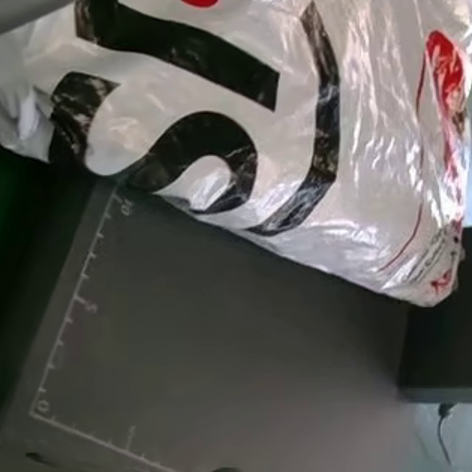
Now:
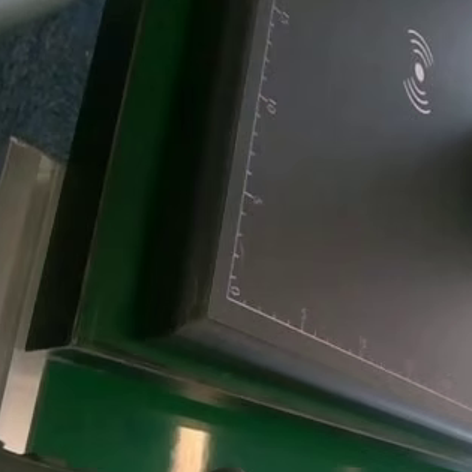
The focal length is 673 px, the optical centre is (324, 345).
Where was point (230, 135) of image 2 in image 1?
[70, 239]
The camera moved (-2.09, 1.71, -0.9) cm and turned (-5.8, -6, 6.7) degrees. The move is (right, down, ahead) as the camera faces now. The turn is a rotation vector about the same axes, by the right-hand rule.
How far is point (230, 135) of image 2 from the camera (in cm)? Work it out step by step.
Match in image 1: (70, 239)
Lens distortion: small
With the camera's turn undone = (70, 239) rotated by (5.8, 6, -6.7) degrees = (129, 199)
Disparity in x = 129 - 230 = -101 px
Pixels from centre = 129 - 324 = -195 px
Depth = (focal length * move right - pixels from centre * move ahead) / disparity = (673 * (-2.09) - (-195) * (-0.9)) / (-101) = (-1406.57 - 175.5) / (-101) = -1582.07 / (-101) = 15.7 cm
